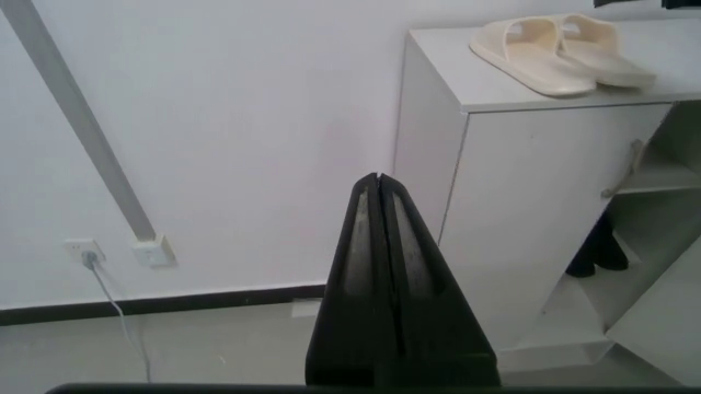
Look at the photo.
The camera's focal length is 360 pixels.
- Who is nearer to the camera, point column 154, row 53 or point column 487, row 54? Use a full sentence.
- Of point column 154, row 53 and point column 487, row 54, the camera is closer to point column 487, row 54.
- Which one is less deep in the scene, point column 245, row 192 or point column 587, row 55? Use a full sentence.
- Comparing how far point column 245, row 192 and point column 587, row 55 are from the camera, the nearer is point column 587, row 55.
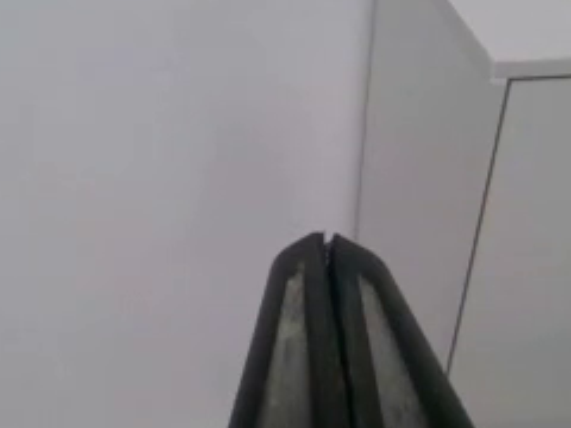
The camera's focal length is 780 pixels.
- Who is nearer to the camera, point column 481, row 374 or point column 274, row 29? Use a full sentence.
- Of point column 481, row 374 and point column 274, row 29, the camera is closer to point column 481, row 374.
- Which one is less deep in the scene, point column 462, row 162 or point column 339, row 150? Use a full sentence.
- Comparing how far point column 462, row 162 and point column 339, row 150 are from the camera, the nearer is point column 462, row 162.
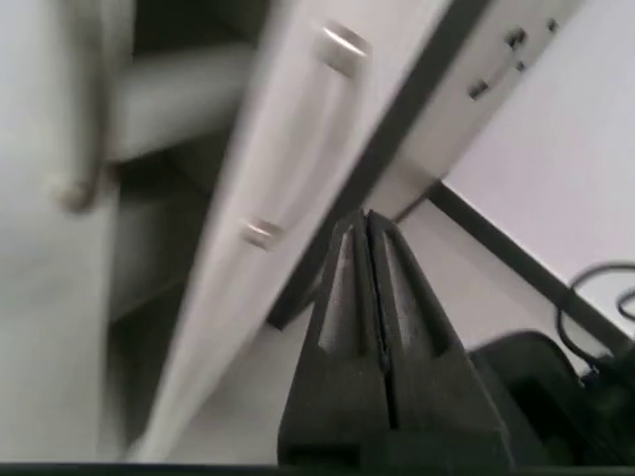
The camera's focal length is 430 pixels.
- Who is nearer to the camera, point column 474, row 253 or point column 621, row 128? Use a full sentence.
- Of point column 474, row 253 and point column 621, row 128, the camera is closer to point column 621, row 128.
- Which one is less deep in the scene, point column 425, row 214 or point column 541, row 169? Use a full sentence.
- Comparing how far point column 425, row 214 and point column 541, row 169 are from the camera, the nearer is point column 541, row 169.
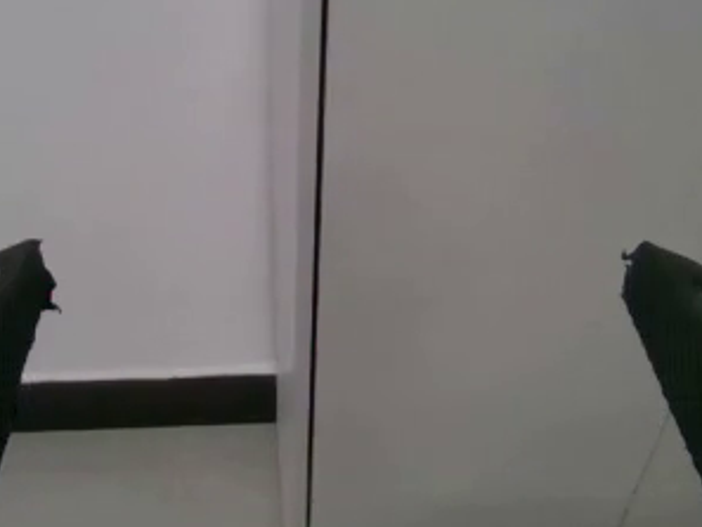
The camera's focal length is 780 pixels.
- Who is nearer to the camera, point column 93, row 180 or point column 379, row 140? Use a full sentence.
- Of point column 93, row 180 and point column 379, row 140, the camera is closer to point column 379, row 140.
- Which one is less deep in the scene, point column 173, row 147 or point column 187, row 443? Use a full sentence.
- Comparing how far point column 173, row 147 and point column 187, row 443 are from the camera, the nearer is point column 173, row 147.
